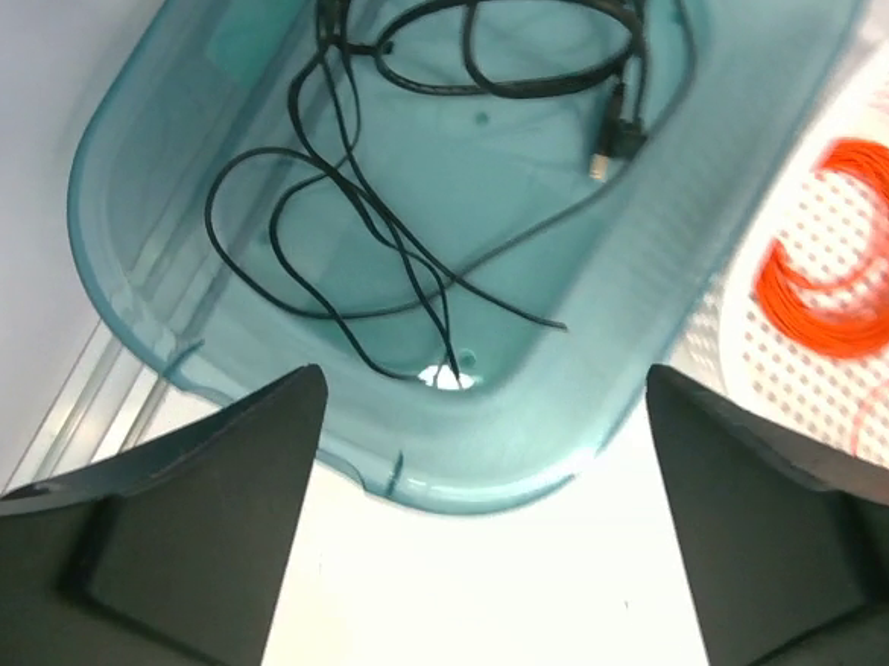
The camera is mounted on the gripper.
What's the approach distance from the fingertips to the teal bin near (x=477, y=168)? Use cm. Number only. 19
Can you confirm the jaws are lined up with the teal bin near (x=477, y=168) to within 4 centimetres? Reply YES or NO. NO
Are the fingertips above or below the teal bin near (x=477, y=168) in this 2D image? below
